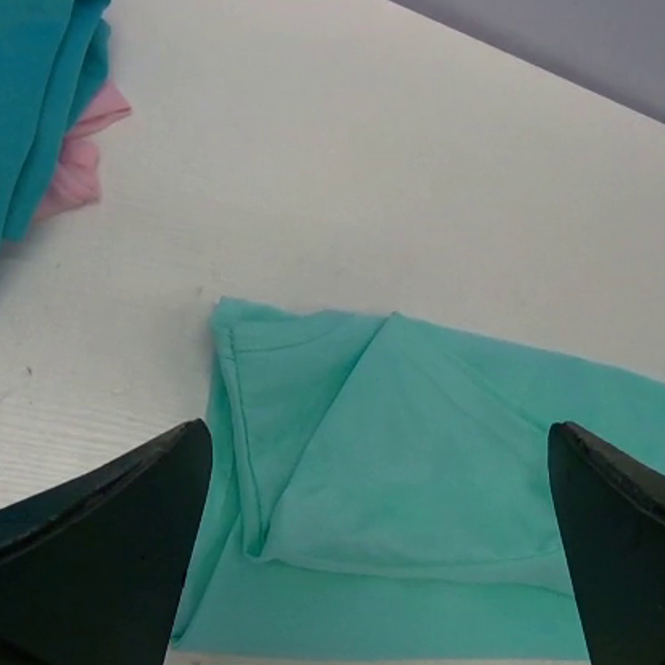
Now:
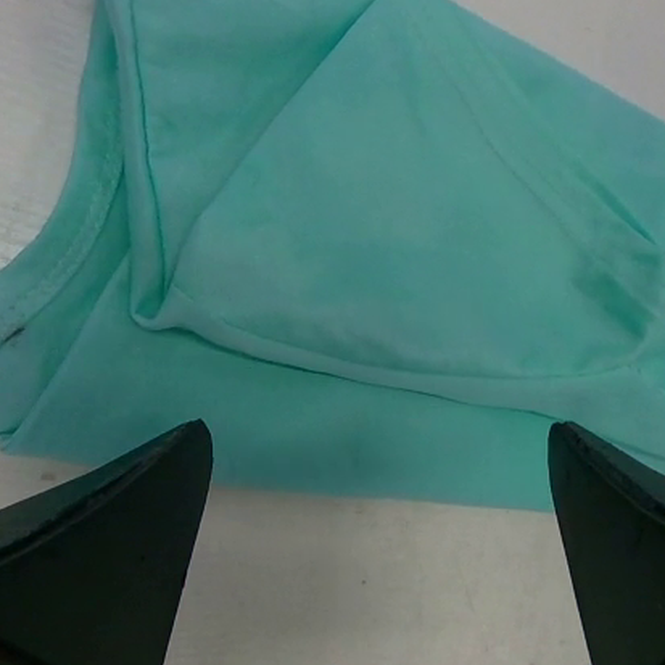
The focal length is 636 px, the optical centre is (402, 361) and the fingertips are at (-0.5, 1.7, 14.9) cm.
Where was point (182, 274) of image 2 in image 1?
[275, 528]
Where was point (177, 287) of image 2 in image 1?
[272, 536]
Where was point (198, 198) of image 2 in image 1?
[280, 479]
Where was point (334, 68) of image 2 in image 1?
[353, 384]
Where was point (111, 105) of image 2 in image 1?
[223, 427]
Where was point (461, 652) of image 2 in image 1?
out of view
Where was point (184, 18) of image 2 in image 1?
[265, 376]
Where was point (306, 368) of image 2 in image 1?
[354, 573]
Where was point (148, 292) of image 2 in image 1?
[253, 539]
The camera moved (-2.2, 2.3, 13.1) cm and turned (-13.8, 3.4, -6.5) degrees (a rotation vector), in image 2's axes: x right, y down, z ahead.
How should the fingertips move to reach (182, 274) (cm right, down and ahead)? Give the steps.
Match in image 1: (275, 528)
Lens distortion: small
Without the rotation = (275, 528) rotated by (13.8, -3.4, 6.5) degrees = (230, 355)
Disparity in y = 355 - 274 = 81 px
Pixels from centre = 355 - 361 = -6 px
Depth = (focal length × move down - pixels from centre × move ahead) / disparity = (636 × 2.3 - (-6) × 13.1) / 81 = (1462.8 - (-78.6)) / 81 = 1541.4 / 81 = 19.0 cm
Right of the camera = (x - centre x) × depth / focal length = (182 - 402) × 19.0 / 636 = -6.6 cm
Down from the camera = (y - centre y) × depth / focal length = (274 - 361) × 19.0 / 636 = -2.6 cm
From the fingertips = (right, down, depth) - fingertips = (-6.6, -2.6, 19.0) - (-0.5, 1.7, 14.9) = (-6.1, -4.3, 4.1) cm
Between the fingers? no
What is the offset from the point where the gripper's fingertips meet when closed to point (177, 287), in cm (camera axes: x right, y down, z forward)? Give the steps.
Match in image 1: (272, 536)
Lens distortion: small
Without the rotation = (272, 536) rotated by (13.8, -3.4, 6.5) degrees = (227, 363)
Disparity in y = 363 - 287 = 76 px
Pixels from centre = 363 - 361 = 2 px
Depth = (focal length × move down - pixels from centre × move ahead) / disparity = (636 × 2.3 - 2 × 13.1) / 76 = (1462.8 - 26.2) / 76 = 1436.6 / 76 = 18.9 cm
Right of the camera = (x - centre x) × depth / focal length = (177 - 402) × 18.9 / 636 = -6.7 cm
Down from the camera = (y - centre y) × depth / focal length = (287 - 361) × 18.9 / 636 = -2.2 cm
From the fingertips = (right, down, depth) - fingertips = (-6.7, -2.2, 18.9) - (-0.5, 1.7, 14.9) = (-6.2, -3.9, 4.0) cm
Between the fingers? no
